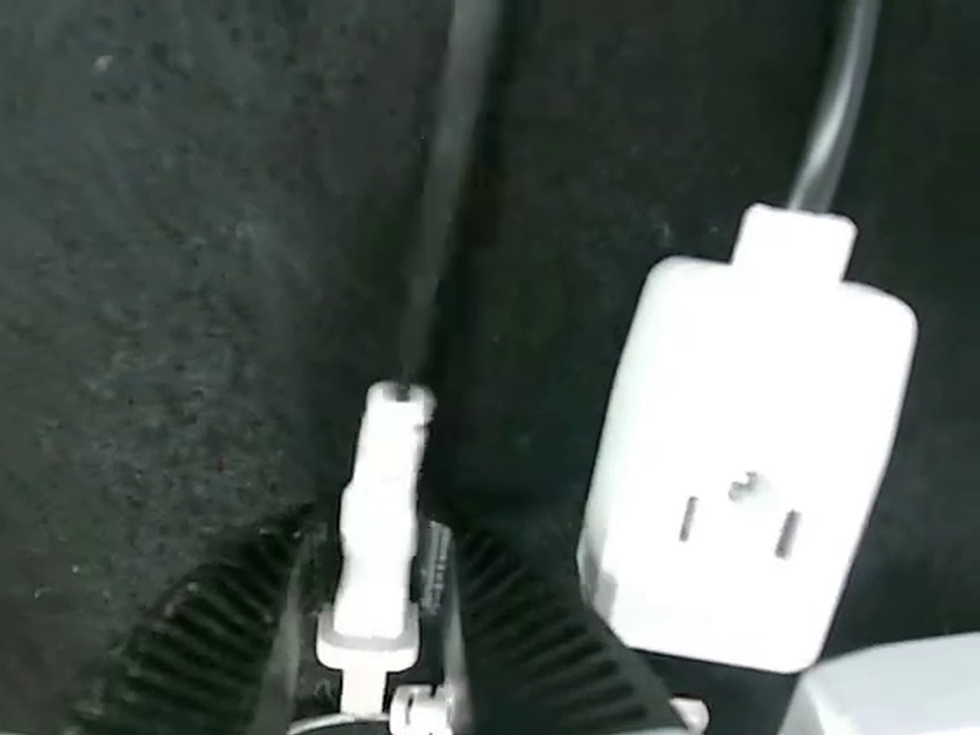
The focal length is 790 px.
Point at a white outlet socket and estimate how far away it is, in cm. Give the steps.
Pixel: (744, 470)
Endpoints: (691, 659), (803, 212)
Size in the image = √((803 - 691)² + (659 - 212)²) = 461 px
True size ≈ 5.7 cm
Distance = focal length × true size / size in the image = 790 × 5.7 / 461 = 9.8 cm
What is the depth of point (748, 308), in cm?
8.9
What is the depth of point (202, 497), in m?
0.123
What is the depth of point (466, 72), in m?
0.092
